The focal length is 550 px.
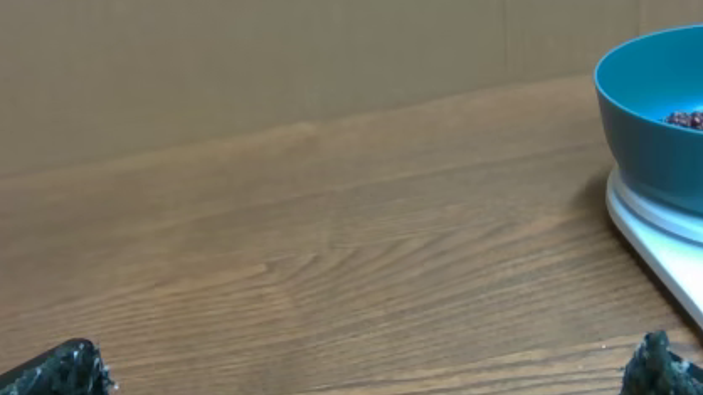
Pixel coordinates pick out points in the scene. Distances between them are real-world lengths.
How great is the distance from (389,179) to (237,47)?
23.6 cm

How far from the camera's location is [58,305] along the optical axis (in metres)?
0.41

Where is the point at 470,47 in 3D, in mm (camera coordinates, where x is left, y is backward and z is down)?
(-129, -584, -163)

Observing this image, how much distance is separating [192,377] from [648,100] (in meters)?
0.35

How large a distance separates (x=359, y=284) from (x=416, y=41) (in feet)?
1.04

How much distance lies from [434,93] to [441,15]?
3.34 inches

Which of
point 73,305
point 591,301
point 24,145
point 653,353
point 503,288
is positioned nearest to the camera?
point 653,353

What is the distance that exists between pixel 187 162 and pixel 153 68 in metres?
0.11

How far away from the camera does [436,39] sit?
577 mm

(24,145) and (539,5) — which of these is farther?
(24,145)

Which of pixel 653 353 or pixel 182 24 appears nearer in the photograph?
pixel 653 353

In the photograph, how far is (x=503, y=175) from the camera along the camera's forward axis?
44.1 cm

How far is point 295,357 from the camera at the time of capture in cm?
32.4

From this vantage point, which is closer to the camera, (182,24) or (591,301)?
(591,301)

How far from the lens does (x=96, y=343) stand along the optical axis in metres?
0.37

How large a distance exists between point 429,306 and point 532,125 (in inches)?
9.68

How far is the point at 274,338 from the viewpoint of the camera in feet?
1.11

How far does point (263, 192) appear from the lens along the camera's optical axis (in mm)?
491

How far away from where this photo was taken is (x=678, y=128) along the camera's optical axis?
26.3 cm

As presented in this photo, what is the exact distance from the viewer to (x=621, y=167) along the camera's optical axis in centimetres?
32.9

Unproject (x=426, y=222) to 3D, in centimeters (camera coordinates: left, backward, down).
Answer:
(-5.6, -40.9, 1.9)

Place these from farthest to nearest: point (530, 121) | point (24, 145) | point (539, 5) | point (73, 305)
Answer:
point (24, 145)
point (539, 5)
point (530, 121)
point (73, 305)

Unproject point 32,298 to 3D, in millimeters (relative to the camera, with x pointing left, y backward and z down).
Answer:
(240, -421, 76)
